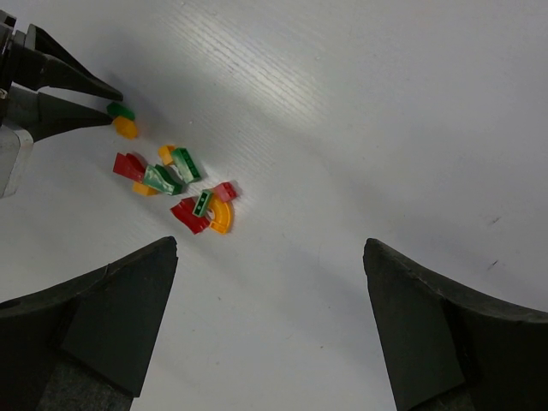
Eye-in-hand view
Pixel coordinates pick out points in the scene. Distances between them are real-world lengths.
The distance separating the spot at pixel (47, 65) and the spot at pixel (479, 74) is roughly 0.308 m.
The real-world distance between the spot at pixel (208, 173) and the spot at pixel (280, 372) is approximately 0.203 m.
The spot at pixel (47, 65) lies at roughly 0.213 m from the camera.
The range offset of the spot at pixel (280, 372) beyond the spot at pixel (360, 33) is 0.050 m.
